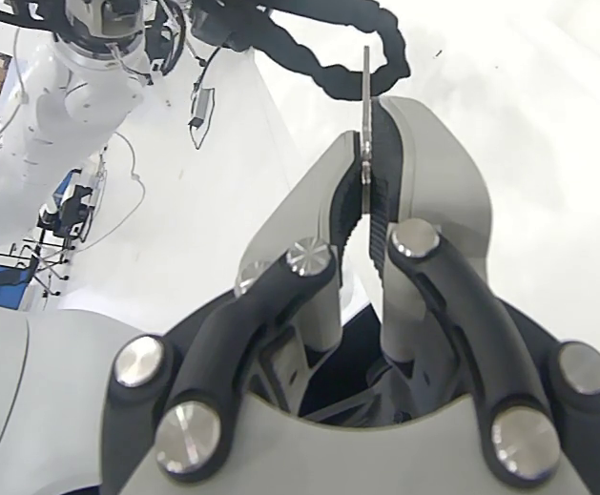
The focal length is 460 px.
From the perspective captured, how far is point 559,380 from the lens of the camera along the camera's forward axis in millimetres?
69

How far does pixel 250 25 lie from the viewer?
1.063ft

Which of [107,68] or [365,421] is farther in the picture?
[365,421]

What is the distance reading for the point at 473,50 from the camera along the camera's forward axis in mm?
366

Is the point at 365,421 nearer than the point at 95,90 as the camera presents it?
No

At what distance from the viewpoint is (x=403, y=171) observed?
0.313 feet

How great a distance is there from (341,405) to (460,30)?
0.767 m

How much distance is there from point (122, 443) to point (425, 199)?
0.066 meters

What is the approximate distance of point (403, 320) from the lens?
0.093m

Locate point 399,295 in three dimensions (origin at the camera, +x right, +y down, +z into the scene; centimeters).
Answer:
(2.0, 0.9, 9.1)

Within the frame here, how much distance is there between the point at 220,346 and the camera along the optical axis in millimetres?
77

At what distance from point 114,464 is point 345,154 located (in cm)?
7.4

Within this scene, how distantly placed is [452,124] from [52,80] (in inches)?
15.04

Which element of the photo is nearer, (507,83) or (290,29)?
(507,83)

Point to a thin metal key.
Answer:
(365, 104)

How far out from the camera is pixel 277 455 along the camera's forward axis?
0.065 m

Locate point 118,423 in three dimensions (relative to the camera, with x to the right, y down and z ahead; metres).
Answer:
(-0.026, 0.025, 0.075)

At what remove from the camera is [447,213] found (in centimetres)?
9.4
